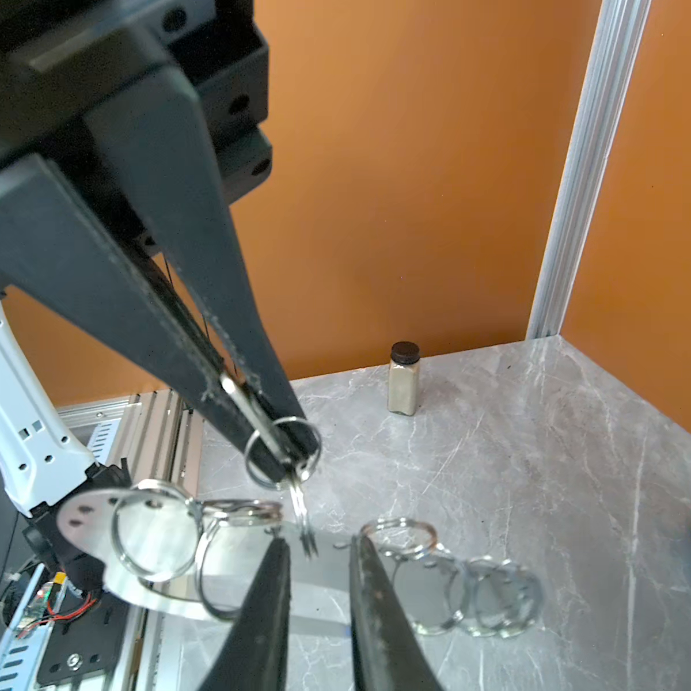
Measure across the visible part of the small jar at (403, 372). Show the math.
Real size ~ 11.2 cm
Edges: (401, 413), (405, 341)
Size in pixels = sqrt((405 - 401)**2 + (413 - 341)**2) = 72 px
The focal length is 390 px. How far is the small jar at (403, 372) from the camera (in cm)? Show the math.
Depth = focal length * real size / size in pixels = 390 * 11.2 / 72 = 60.7 cm
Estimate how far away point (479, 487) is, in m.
0.505
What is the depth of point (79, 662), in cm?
36.6
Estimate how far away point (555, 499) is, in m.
0.483
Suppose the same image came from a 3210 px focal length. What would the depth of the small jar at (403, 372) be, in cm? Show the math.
Depth = focal length * real size / size in pixels = 3210 * 11.2 / 72 = 499.3 cm
